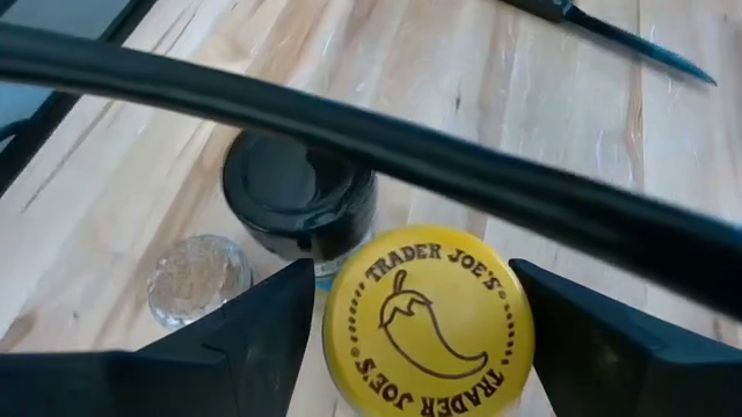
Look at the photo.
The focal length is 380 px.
Prompt: If a line-scan sensor read this frame column by column starting from the right edge, which would it capture first, the black-lidded jar or the yellow lid?
(a) the black-lidded jar
(b) the yellow lid
Response: (b)

Prompt: If a level laser beam moves downward across the image from its top, which of the yellow lid or the black-lidded jar does it cross first?
(a) the yellow lid
(b) the black-lidded jar
Response: (b)

Prompt: If the photo were a map with north at the top, would the black-lidded jar be south of the yellow lid?
(a) no
(b) yes
Response: (a)

Prompt: If this photo were mirrored left-to-right, would the yellow lid then appear to the left of the black-lidded jar?
(a) yes
(b) no
Response: (a)

